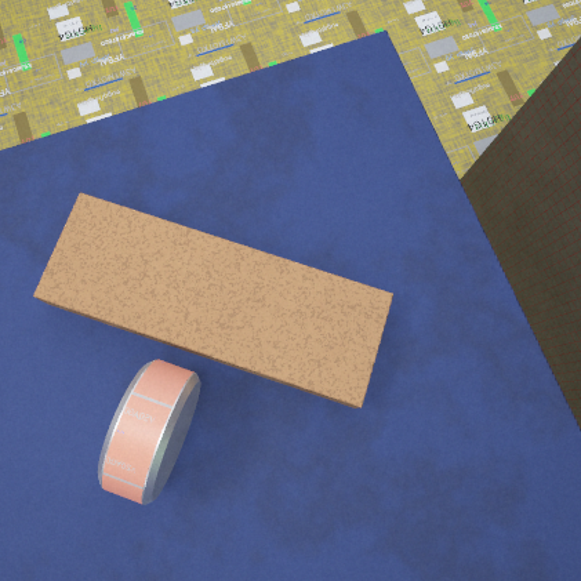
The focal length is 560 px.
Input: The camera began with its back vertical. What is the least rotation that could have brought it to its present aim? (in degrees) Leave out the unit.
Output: 77
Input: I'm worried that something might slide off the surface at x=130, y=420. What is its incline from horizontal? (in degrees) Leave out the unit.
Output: 6
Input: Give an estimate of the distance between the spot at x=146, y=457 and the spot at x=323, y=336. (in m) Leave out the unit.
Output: 0.141
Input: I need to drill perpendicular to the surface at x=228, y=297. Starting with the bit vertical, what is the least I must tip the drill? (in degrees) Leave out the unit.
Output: 0
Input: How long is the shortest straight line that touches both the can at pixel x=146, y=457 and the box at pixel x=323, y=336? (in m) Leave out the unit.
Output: 0.015
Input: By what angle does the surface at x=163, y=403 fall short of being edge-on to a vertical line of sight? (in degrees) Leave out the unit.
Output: 64
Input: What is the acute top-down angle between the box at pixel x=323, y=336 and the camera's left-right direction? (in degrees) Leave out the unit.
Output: 18
